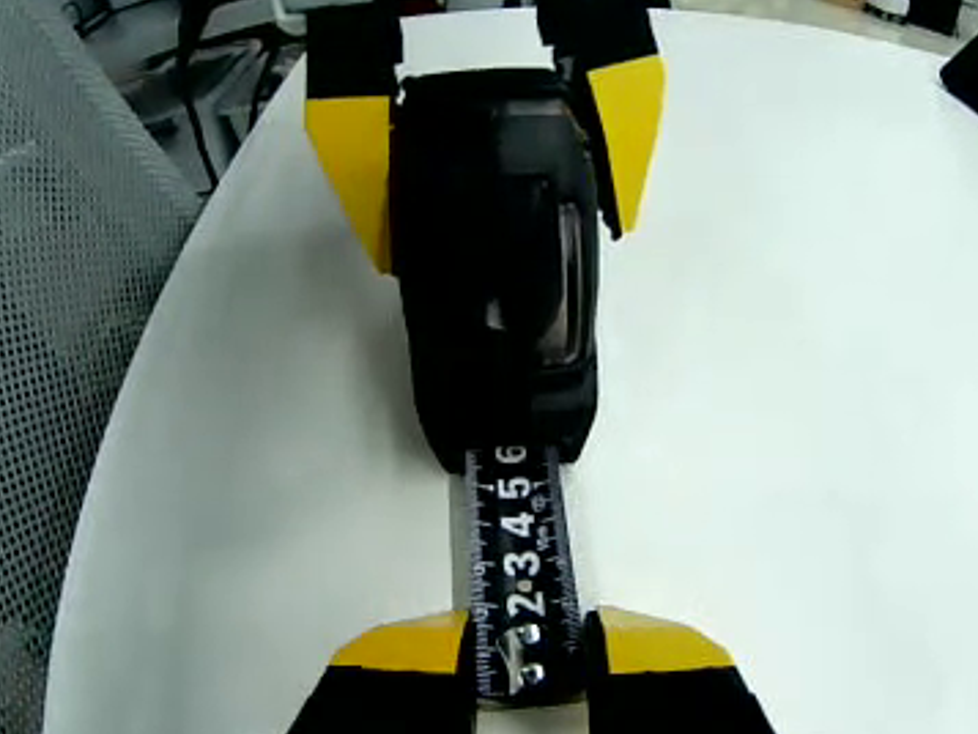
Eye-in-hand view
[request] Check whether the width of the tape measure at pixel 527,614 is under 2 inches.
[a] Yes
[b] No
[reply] a
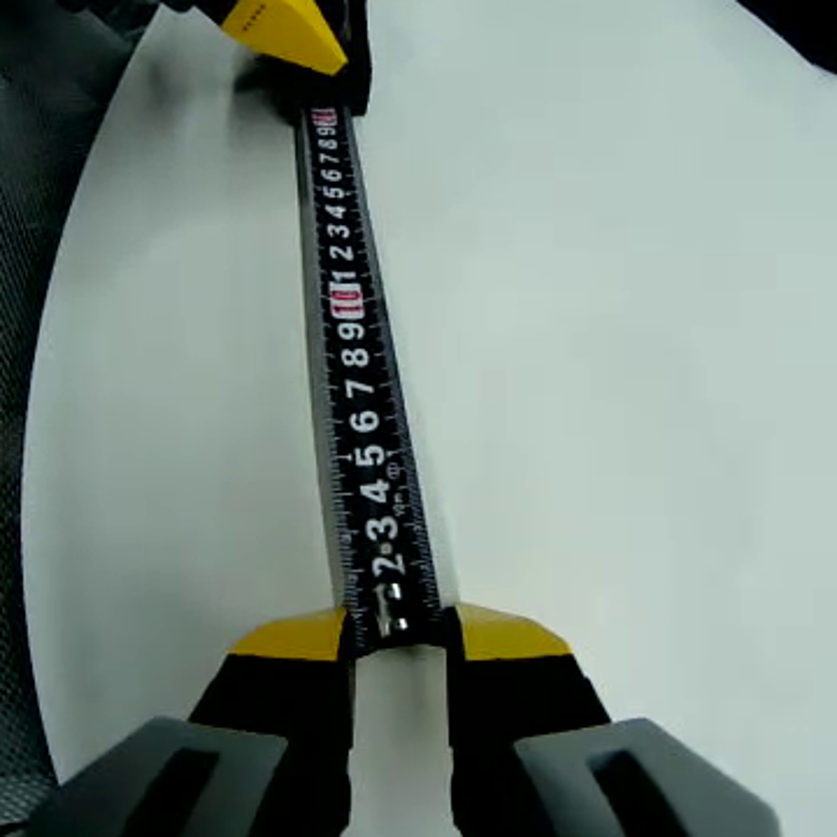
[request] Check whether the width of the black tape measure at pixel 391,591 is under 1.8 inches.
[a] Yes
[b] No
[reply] a
